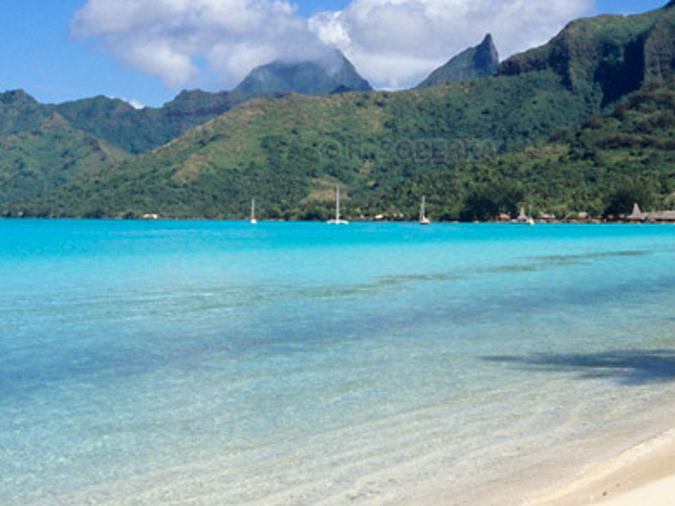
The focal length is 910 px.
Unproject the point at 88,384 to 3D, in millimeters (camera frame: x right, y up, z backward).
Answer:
(-4967, -2584, -19225)

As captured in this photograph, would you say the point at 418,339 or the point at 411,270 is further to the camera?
the point at 411,270

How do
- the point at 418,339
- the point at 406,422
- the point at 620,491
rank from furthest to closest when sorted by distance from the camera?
the point at 418,339, the point at 406,422, the point at 620,491

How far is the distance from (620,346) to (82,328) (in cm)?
1632

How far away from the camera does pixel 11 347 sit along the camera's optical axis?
2530 centimetres

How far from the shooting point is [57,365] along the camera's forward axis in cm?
2198

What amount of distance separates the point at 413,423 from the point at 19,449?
5725 millimetres

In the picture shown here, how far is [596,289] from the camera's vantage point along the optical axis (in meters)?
41.9

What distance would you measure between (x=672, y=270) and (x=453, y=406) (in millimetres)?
43276

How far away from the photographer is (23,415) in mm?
16222

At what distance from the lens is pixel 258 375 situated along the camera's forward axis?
19711 millimetres

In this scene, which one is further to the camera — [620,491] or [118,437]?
[118,437]

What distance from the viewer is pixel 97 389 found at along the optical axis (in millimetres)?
18585

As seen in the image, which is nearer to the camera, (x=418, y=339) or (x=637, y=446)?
(x=637, y=446)

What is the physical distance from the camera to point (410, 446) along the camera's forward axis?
13.0 metres

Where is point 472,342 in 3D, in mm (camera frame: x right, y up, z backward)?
(3599, -2332, -24184)

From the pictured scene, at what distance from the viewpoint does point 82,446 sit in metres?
13.7

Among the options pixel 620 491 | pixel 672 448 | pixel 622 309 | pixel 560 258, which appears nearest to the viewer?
pixel 620 491

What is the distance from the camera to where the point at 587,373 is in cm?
1874

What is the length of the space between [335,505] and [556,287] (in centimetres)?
3479

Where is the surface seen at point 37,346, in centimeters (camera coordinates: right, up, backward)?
(-797, -241, -2547)

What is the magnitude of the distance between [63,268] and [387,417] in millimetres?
52306

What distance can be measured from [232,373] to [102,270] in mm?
43264
